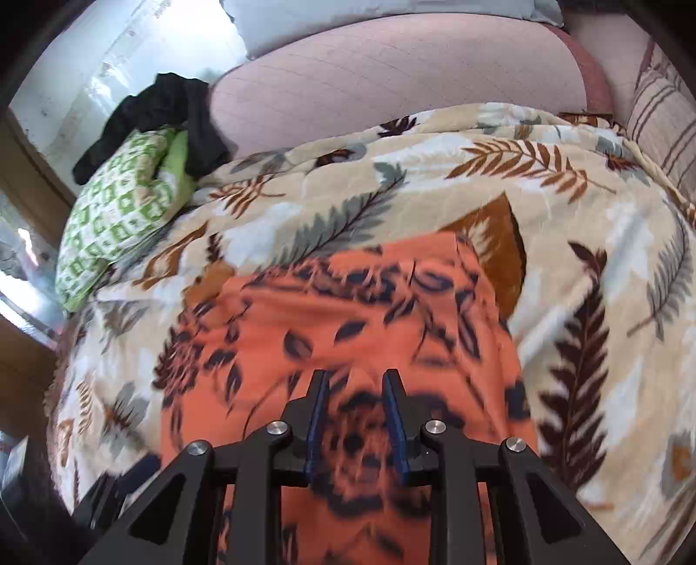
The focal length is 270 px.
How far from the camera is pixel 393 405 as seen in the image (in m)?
0.092

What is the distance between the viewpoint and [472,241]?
0.208m

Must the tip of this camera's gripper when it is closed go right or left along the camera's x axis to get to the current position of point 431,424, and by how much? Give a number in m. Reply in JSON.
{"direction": "right", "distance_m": 0.024}

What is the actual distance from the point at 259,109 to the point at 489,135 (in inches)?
13.40

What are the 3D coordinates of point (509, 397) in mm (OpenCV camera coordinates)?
(88, 51, 126)

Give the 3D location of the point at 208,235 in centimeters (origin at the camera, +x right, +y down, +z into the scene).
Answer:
(-20.3, -10.0, 32.8)

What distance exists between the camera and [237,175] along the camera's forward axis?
1.247 feet

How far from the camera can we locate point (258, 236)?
11.24 inches

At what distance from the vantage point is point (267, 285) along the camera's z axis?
191 mm

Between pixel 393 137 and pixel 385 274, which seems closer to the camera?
pixel 385 274

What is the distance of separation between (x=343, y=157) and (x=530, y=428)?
36.2cm

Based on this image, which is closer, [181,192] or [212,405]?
[212,405]

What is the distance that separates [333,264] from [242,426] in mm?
123

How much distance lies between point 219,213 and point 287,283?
262 mm

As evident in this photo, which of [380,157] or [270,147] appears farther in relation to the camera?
[270,147]

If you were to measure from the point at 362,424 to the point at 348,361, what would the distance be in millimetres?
37

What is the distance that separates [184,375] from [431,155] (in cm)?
33.3

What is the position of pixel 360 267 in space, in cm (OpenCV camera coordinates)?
(0.5, -2.5, 17.6)

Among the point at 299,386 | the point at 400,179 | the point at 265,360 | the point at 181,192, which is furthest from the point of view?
the point at 181,192

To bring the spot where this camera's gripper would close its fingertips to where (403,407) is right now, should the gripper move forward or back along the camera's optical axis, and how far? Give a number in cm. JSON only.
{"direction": "back", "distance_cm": 4.0}

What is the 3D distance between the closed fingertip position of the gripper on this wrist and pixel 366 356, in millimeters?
19

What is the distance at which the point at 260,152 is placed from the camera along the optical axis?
1.198 ft

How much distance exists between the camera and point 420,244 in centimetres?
17.8

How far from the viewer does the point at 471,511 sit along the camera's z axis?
44mm

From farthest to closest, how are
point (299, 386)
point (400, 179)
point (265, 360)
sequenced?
point (400, 179)
point (265, 360)
point (299, 386)

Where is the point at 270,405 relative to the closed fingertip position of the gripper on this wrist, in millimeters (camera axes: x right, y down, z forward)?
(-46, 17, 4)

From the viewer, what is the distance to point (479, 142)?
0.259 metres
